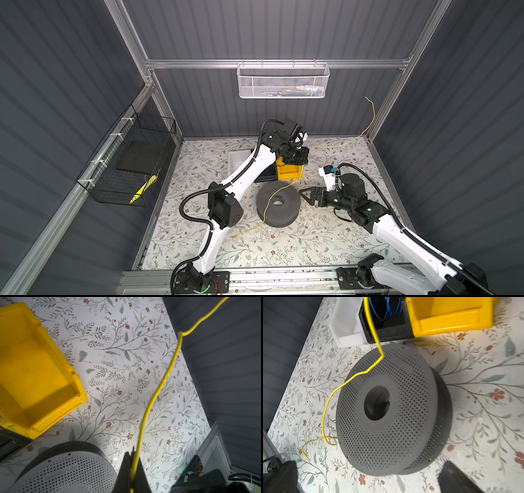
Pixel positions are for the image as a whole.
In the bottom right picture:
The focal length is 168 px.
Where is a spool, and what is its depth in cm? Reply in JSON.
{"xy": [410, 410], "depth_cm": 23.2}
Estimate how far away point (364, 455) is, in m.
0.26
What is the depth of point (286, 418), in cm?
60.9
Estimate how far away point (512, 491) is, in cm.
19.0
